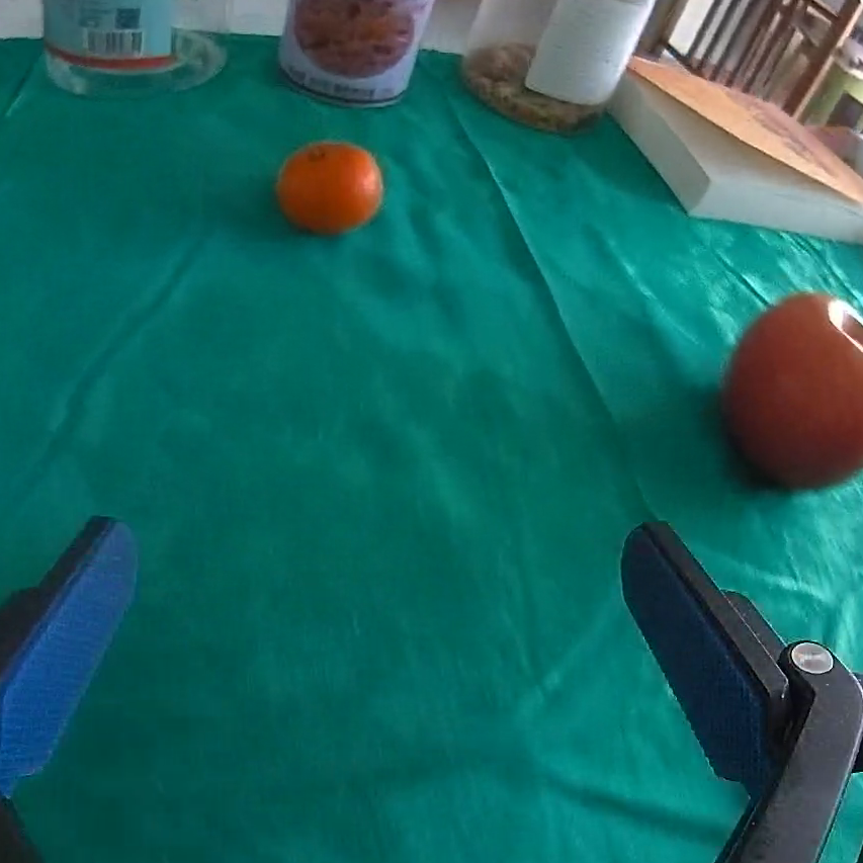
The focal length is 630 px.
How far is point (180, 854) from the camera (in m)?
0.09
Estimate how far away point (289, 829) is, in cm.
9.7
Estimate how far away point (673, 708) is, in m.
0.13
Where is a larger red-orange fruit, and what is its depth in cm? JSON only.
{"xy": [813, 395], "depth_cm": 15.6}
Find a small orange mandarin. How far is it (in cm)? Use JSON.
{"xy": [330, 184], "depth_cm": 19.3}
